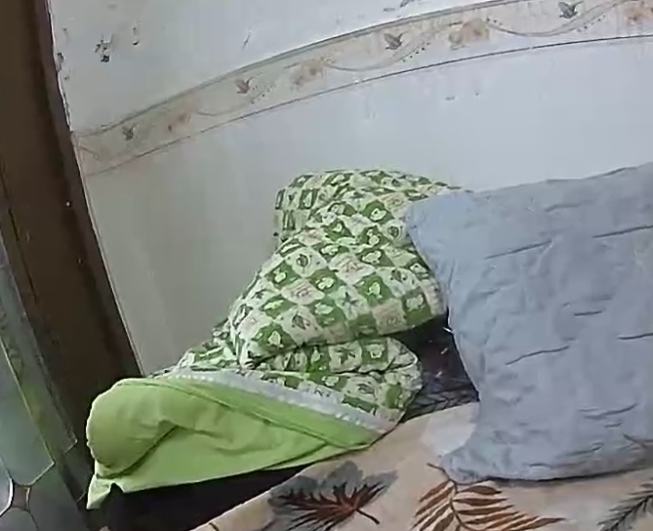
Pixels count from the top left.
i need the depth for the surface at 550,423
[centimetres]
Answer:
Close to 57.7 centimeters.
Under 70 centimeters from the camera, the surface at 128,13? Write 1 for yes and 0 for no.
Answer:
0
The surface at 271,341 is how far from the camera? [centimetres]
Answer:
I'd estimate 73.5 centimeters.
I want to know how far the surface at 159,208 is from the surface at 271,341. [centimetres]
Answer:
Around 65.8 centimeters.
